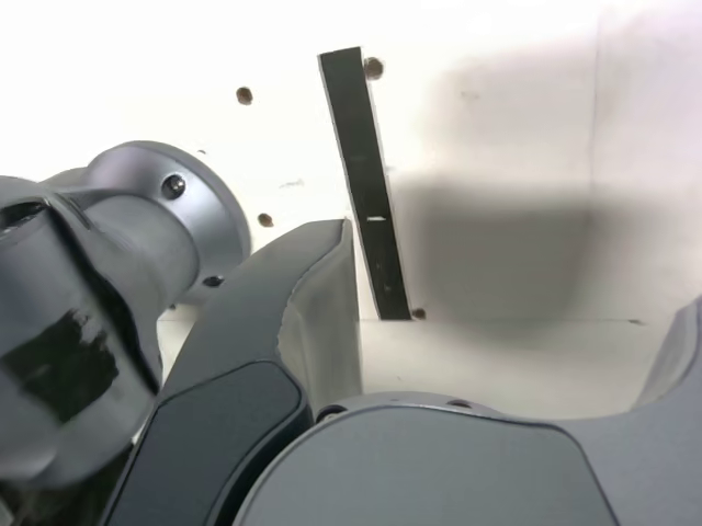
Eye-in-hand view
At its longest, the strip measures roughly fifteen centimetres.
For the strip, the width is two centimetres.
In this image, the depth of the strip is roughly twenty-one centimetres.
